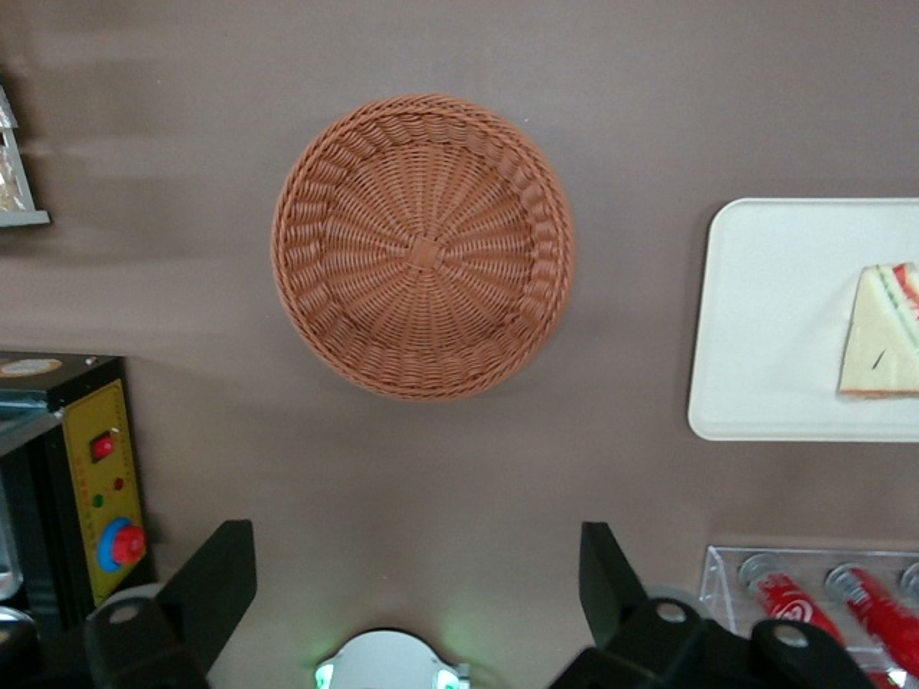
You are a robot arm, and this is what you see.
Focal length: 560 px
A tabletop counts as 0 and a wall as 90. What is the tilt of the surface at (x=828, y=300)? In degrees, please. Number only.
1
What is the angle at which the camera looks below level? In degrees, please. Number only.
74
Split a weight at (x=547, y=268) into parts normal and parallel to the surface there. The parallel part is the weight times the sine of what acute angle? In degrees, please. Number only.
62
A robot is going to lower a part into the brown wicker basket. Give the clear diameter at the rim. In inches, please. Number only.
10.8
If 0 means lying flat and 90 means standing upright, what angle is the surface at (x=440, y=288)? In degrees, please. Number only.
2
